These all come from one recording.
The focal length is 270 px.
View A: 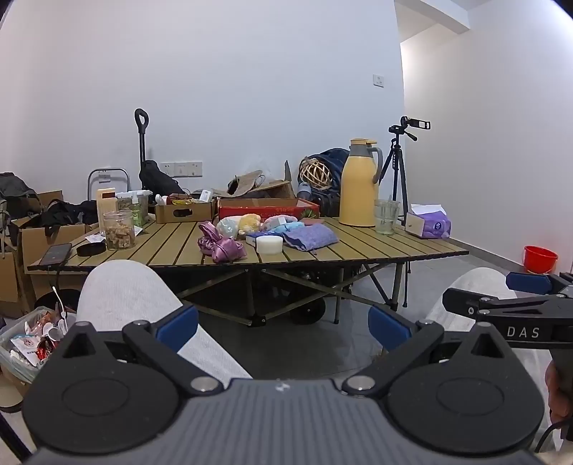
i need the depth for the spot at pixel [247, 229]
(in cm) The camera sees the spot at pixel [247, 229] at a depth of 68.3 cm.
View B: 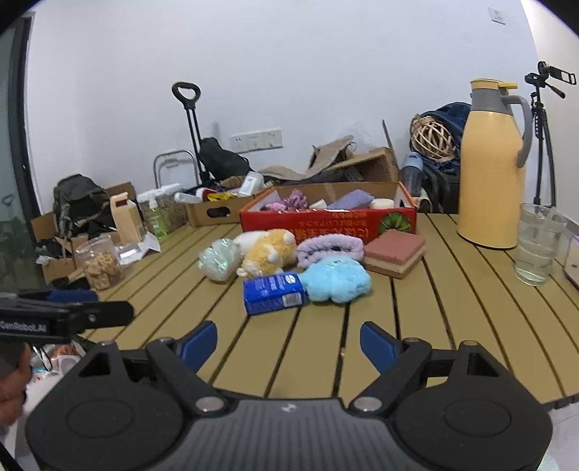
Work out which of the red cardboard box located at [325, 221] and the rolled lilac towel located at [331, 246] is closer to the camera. Between the red cardboard box located at [325, 221] and the rolled lilac towel located at [331, 246], the lens is nearest to the rolled lilac towel.
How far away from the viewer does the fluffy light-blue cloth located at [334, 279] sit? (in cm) In camera coordinates, the fluffy light-blue cloth located at [334, 279] has a depth of 32.6 cm.
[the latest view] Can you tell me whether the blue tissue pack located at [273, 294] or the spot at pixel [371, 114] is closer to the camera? Of the blue tissue pack located at [273, 294] and the spot at pixel [371, 114], the lower depth value goes to the blue tissue pack located at [273, 294].
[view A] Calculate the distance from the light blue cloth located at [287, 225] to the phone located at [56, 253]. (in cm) From the light blue cloth located at [287, 225] to the phone located at [56, 253] it is 60.7 cm.
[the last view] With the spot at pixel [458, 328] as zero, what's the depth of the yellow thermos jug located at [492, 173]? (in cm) Behind the spot at pixel [458, 328], at a greater camera distance, sits the yellow thermos jug located at [492, 173], by 9.4 cm.
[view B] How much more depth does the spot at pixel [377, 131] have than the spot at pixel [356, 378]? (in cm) With the spot at pixel [356, 378] set to zero depth, the spot at pixel [377, 131] sits at 79.5 cm.
